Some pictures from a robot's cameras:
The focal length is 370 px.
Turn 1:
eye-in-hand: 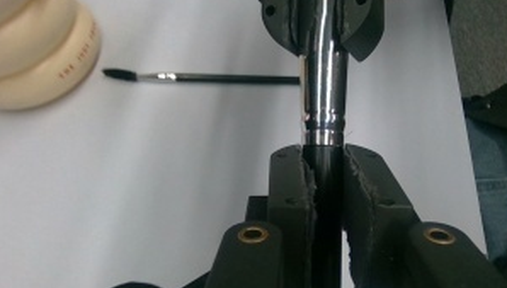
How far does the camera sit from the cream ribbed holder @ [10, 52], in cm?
23.1

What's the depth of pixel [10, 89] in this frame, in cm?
25.6

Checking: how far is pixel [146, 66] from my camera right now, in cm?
28.2

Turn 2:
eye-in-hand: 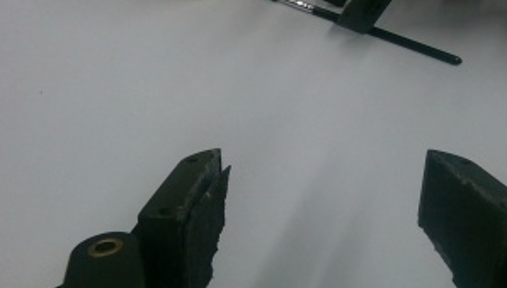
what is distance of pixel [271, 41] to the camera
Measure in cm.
26.2

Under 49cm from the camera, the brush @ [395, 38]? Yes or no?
Yes

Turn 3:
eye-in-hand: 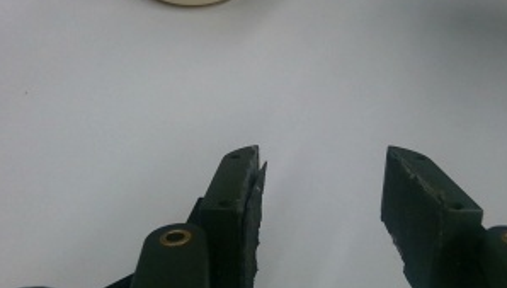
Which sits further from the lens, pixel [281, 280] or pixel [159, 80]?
pixel [159, 80]

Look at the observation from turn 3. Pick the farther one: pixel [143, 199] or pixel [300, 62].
pixel [300, 62]

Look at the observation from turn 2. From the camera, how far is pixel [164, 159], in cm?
21.2

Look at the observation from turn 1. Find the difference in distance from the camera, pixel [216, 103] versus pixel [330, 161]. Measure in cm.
16.3

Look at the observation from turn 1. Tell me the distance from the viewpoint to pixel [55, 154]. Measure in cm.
25.7

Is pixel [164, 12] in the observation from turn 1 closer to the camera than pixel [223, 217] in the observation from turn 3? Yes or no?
No

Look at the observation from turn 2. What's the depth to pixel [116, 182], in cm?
20.5

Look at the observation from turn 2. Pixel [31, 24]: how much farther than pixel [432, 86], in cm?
4.4

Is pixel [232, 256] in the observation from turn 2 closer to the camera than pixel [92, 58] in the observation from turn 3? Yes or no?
Yes

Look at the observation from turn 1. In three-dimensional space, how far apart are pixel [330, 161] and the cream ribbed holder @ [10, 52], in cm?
21.9

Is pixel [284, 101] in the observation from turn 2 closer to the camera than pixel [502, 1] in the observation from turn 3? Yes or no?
Yes

